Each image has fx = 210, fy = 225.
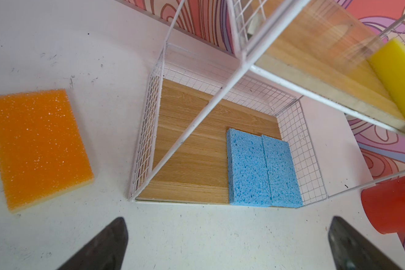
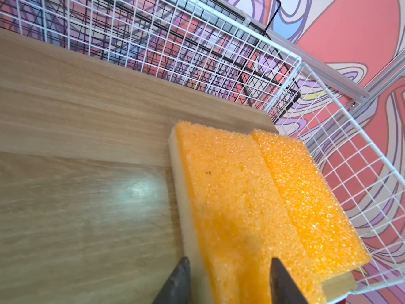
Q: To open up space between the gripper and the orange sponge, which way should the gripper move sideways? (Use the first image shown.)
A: Right
